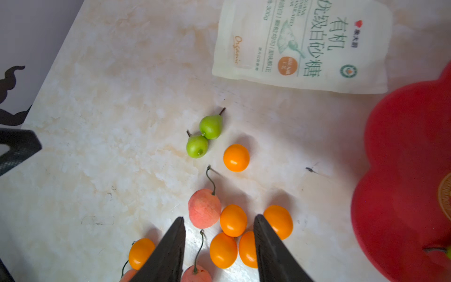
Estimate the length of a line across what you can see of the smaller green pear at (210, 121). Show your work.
Actual span ≈ 2.8 cm
Edges: (200, 120), (222, 124)
Span in pixels = √((222 - 200)² + (124 - 120)²) = 22 px
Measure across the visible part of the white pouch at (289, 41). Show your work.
Actual span ≈ 20.3 cm
Edges: (217, 36), (387, 48)
Span in pixels = √((387 - 217)² + (48 - 36)²) = 170 px
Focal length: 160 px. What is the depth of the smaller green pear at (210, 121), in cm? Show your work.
Depth = focal length × actual span / span in pixels = 160 × 2.8 / 22 = 20.4 cm
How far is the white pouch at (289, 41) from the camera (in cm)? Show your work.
Depth = focal length × actual span / span in pixels = 160 × 20.3 / 170 = 19.1 cm
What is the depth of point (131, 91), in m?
0.280
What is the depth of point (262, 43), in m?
0.217
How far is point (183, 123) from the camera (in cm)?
24.5
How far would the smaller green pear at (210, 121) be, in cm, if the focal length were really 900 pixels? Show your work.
Depth = focal length × actual span / span in pixels = 900 × 2.8 / 22 = 114.5 cm
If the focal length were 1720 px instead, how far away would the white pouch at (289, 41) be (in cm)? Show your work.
Depth = focal length × actual span / span in pixels = 1720 × 20.3 / 170 = 205.4 cm
